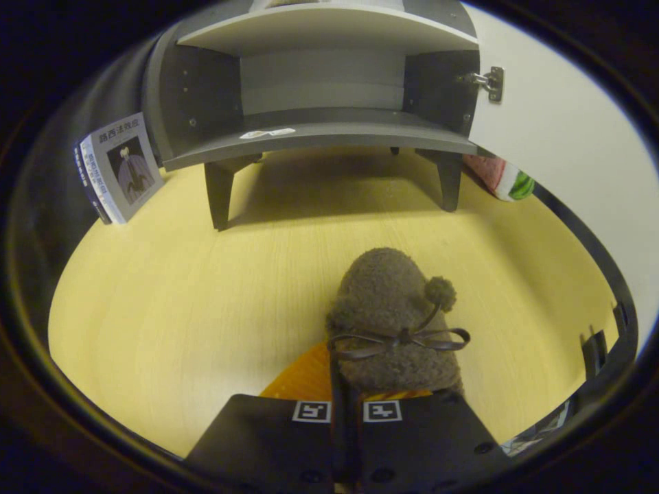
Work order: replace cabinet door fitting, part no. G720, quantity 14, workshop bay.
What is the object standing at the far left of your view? A book
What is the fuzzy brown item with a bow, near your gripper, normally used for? Keeping a foot warm
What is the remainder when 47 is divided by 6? The remainder is 5, since 6 times 7 is 42.
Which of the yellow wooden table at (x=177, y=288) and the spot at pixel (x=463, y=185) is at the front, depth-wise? yellow wooden table at (x=177, y=288)
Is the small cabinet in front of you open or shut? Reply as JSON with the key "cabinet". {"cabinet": "open"}
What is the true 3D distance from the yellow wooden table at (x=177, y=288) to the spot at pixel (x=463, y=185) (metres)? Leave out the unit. 0.486
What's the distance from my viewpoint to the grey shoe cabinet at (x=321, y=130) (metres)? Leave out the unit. 0.198
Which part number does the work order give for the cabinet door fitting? The work order gives part number G720.
